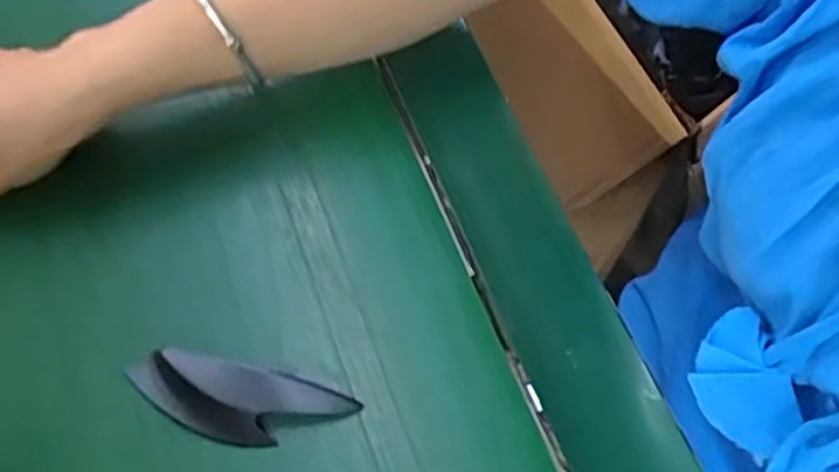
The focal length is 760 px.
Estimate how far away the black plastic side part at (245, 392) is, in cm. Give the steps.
Edges: (129, 368), (350, 417)
Physical size ~ 9.9 cm
Apparent size = sqrt((350 - 129)**2 + (417 - 368)**2) = 226 px
Distance from the camera = focal length * physical size / apparent size = 760 * 9.9 / 226 = 33.3 cm
